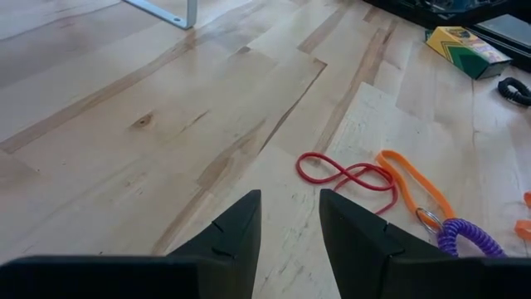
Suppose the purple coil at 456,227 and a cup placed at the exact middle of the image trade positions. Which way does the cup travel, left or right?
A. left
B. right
B
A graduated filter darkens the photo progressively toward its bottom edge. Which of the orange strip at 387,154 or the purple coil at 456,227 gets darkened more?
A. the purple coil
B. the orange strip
A
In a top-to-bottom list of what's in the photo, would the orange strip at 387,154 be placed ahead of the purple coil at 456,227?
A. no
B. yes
B
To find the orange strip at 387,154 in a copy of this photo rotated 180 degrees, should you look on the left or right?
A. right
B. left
B
